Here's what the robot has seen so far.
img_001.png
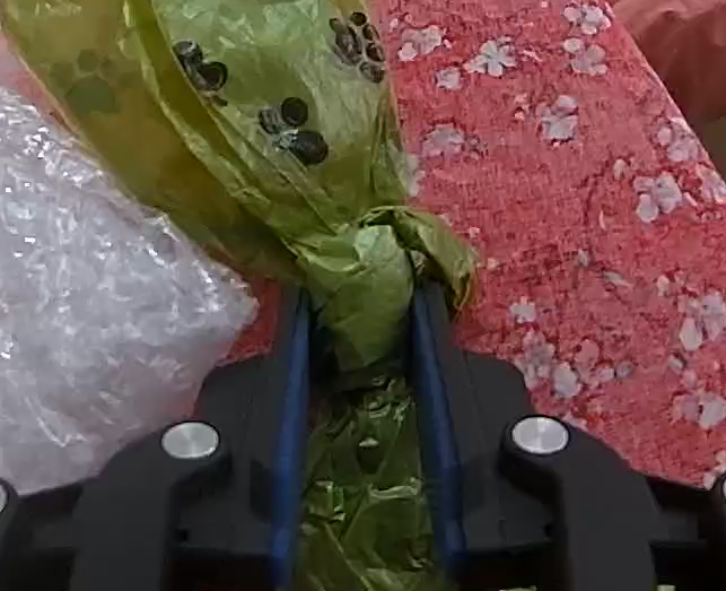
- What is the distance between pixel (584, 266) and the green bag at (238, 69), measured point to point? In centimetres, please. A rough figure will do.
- It comes to 8 centimeters.
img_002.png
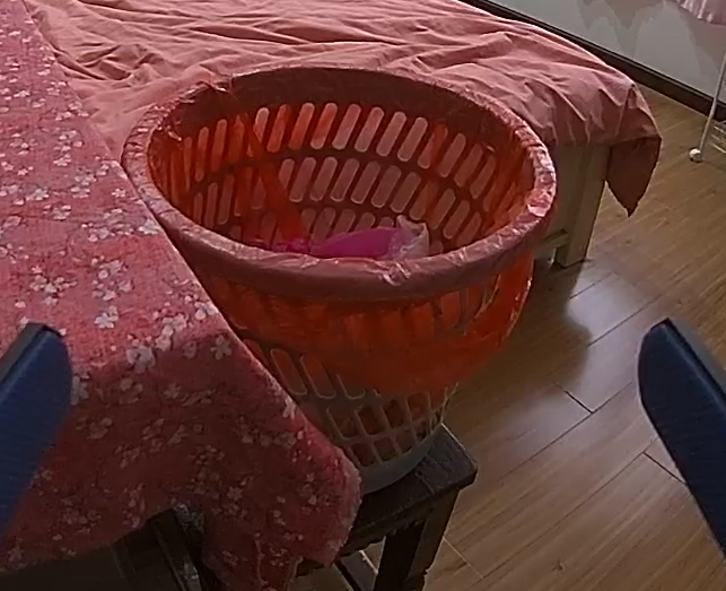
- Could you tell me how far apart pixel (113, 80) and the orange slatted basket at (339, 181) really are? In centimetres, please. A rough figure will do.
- Estimated: 66 centimeters.
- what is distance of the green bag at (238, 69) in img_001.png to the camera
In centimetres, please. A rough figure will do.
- 11 centimeters, roughly.
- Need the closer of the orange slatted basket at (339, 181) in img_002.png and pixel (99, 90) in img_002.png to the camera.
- The closer one is the orange slatted basket at (339, 181) in img_002.png.
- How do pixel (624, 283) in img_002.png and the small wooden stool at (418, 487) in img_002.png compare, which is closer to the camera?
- The small wooden stool at (418, 487) in img_002.png is closer.
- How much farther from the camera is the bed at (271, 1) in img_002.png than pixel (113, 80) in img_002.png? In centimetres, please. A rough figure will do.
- Roughly 44 centimeters.
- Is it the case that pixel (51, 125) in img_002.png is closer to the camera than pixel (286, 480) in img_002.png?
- no
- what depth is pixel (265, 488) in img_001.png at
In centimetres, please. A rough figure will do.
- 8 centimeters, roughly.
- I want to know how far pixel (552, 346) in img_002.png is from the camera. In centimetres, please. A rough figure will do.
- The camera is 136 centimeters from pixel (552, 346) in img_002.png.
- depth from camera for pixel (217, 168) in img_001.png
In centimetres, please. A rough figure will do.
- 11 centimeters, roughly.
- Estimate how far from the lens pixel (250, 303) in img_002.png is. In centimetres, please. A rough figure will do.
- It's about 35 centimeters away.
